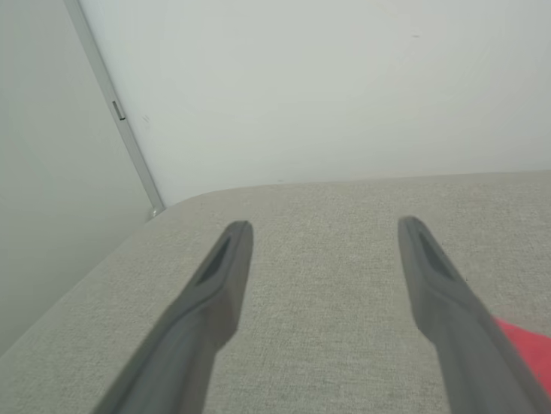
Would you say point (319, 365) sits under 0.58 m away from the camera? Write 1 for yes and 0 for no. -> 1
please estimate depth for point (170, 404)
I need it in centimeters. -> ~6.5 cm
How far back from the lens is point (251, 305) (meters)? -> ~0.308 m
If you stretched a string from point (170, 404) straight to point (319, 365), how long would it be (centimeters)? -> ~19.5 cm
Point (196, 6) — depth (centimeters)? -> ~63.0 cm
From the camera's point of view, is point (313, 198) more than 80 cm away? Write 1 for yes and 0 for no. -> 0
